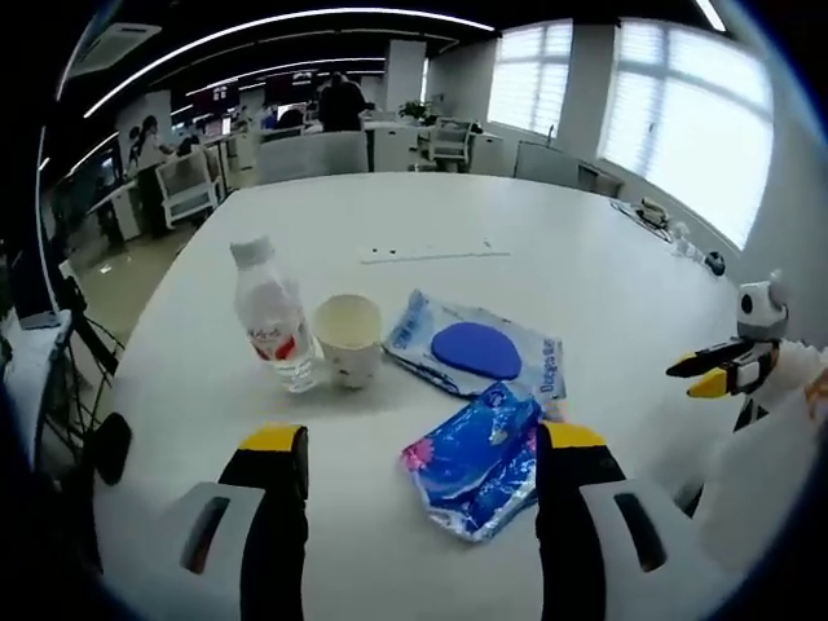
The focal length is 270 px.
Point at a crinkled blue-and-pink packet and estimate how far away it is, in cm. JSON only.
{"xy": [475, 440], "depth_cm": 22.1}
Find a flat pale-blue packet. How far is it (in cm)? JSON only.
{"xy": [414, 333], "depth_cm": 32.6}
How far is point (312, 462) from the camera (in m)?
0.211
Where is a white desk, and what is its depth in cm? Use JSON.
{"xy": [516, 238], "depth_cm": 58.3}
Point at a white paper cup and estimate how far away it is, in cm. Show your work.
Position in the image: (347, 339)
Endpoints: (347, 295), (347, 387)
Size in the image = 387 − 295 = 92 px
Physical size ≈ 9.4 cm
Depth = focal length × physical size / size in the image = 270 × 9.4 / 92 = 27.6 cm
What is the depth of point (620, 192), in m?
1.862
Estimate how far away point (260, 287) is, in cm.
17.7
